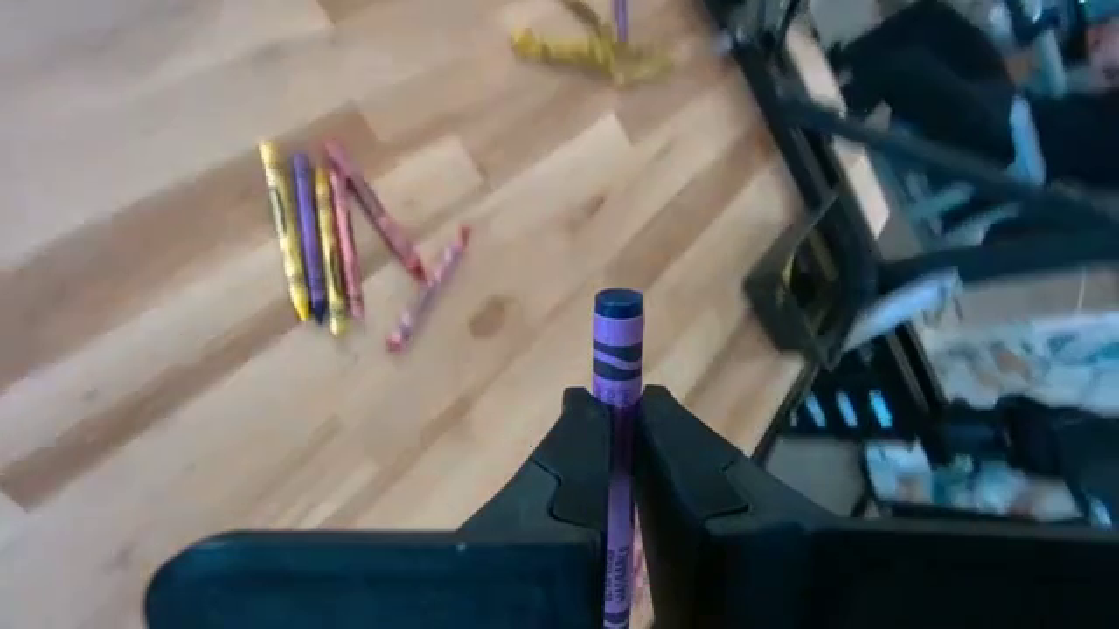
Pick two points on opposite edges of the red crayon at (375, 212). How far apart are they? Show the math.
Physical span ≈ 9.3 cm
Edge pixels: (325, 143), (425, 279)
Span in the image = √((425 − 325)² + (279 − 143)²) = 169 px
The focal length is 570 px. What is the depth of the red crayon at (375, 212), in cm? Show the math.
Depth = focal length × physical span / span in the image = 570 × 9.3 / 169 = 31.4 cm
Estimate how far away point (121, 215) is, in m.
0.257
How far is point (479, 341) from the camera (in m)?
0.361
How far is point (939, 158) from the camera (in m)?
0.523
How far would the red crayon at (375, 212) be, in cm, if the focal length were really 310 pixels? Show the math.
Depth = focal length × physical span / span in the image = 310 × 9.3 / 169 = 17.1 cm
